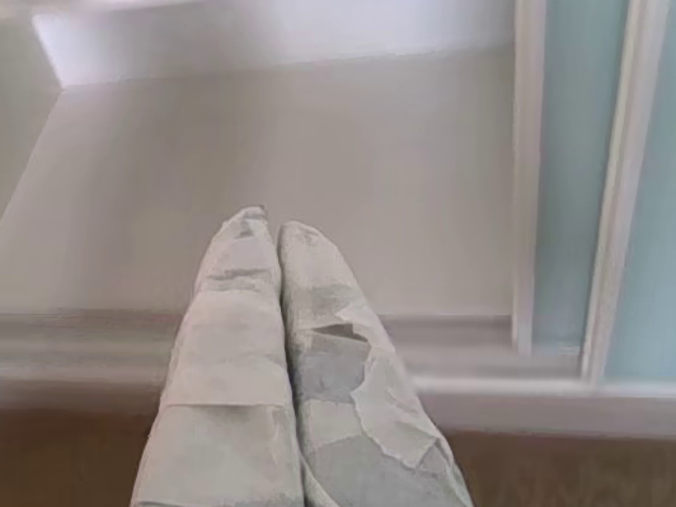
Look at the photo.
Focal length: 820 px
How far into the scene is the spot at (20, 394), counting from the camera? 1008 mm
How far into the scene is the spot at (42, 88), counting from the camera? 1257 mm
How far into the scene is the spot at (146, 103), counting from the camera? 1282 mm
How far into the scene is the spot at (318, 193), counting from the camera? 1095 mm
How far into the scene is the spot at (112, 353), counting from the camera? 970 mm
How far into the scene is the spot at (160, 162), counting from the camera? 1188 mm
